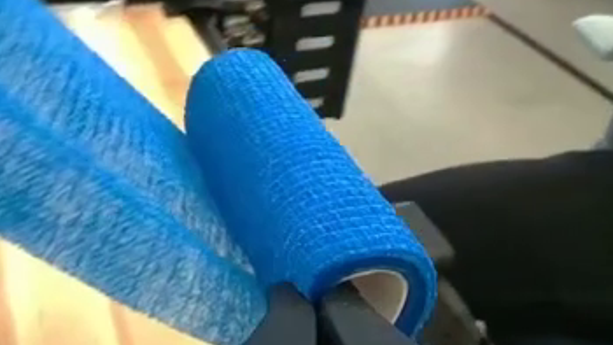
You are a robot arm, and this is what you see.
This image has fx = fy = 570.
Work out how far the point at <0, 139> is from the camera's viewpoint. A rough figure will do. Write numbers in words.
ninety-eight millimetres
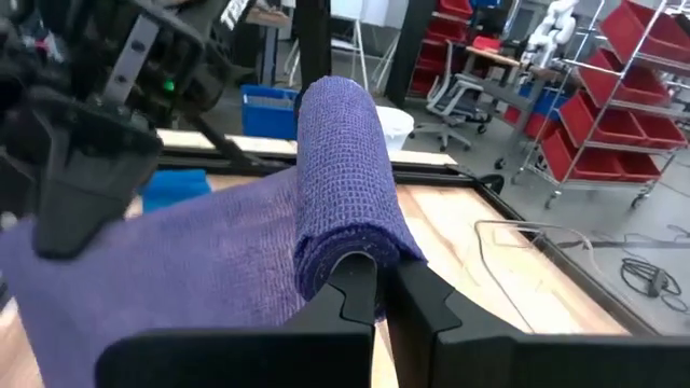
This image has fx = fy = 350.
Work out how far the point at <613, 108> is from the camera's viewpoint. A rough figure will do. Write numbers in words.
two thousand six hundred eight millimetres
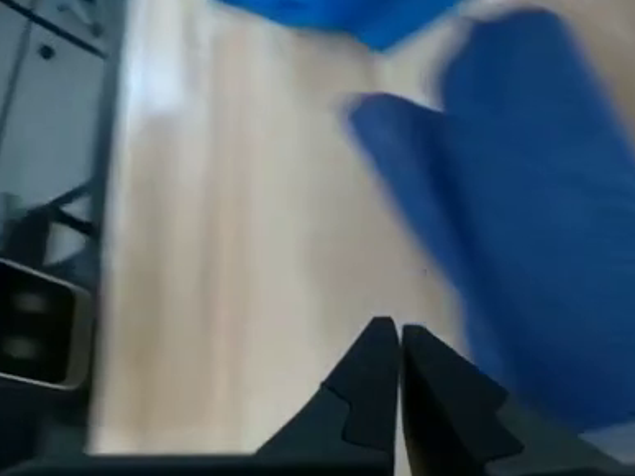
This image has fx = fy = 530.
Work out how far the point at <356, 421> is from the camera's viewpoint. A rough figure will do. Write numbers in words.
sixty-five millimetres
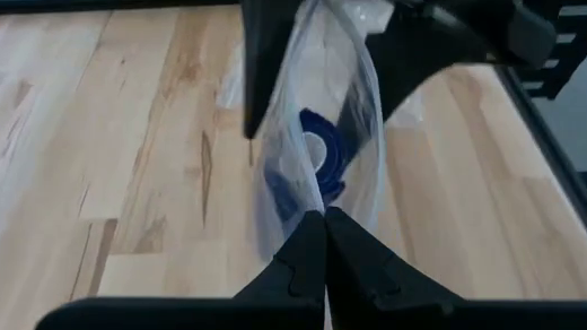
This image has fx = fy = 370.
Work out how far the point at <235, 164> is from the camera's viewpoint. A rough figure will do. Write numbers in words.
three hundred twenty-five millimetres
